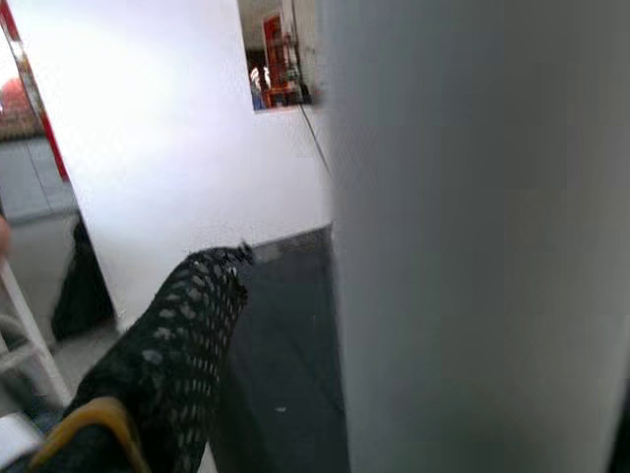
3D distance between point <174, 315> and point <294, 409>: 31 cm.
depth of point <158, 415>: 7 cm.
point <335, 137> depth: 5 cm.
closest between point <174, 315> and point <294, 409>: Point <174, 315>.
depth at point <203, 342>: 8 cm.
